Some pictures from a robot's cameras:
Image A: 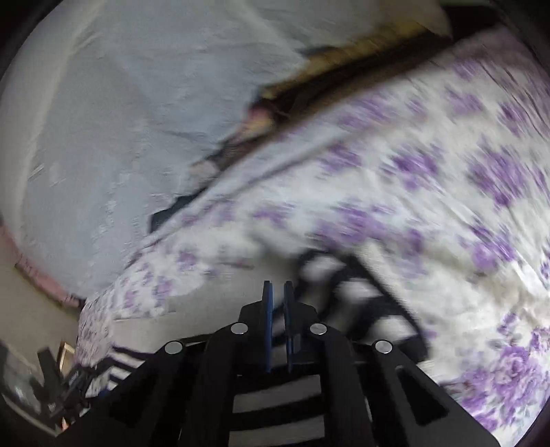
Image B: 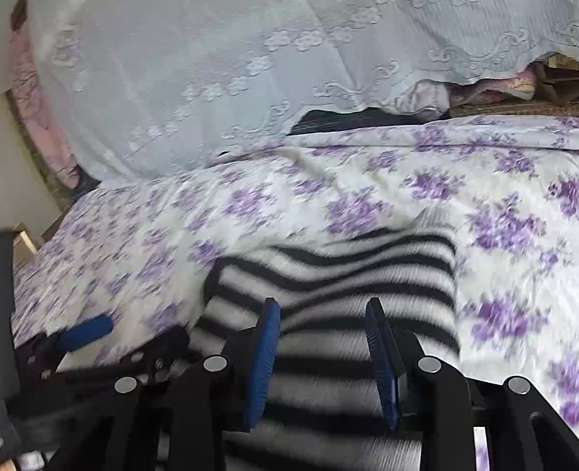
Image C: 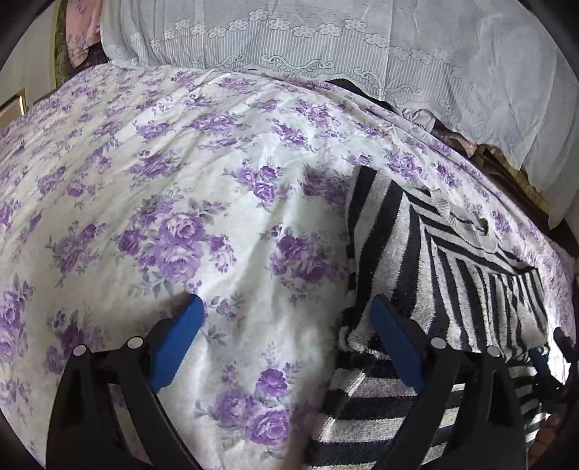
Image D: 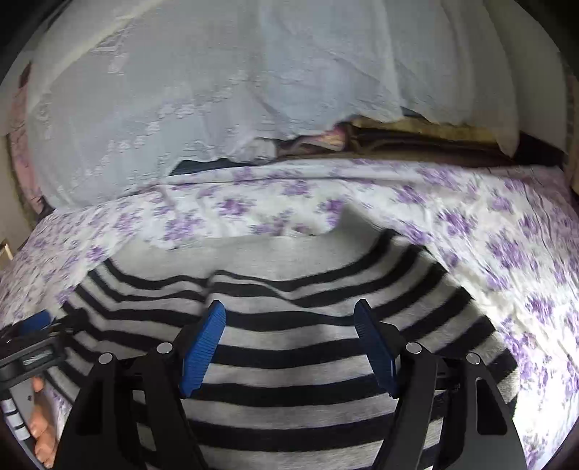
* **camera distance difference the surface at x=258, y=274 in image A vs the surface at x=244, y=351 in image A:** 0.132 meters
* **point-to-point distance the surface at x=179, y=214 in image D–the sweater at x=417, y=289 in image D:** 0.351 meters
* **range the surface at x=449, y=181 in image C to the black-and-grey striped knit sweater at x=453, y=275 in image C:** 0.235 meters
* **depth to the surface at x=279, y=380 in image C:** 0.100 meters
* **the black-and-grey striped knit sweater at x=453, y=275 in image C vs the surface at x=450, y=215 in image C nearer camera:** The black-and-grey striped knit sweater at x=453, y=275 in image C
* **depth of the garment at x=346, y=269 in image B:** 0.227 meters
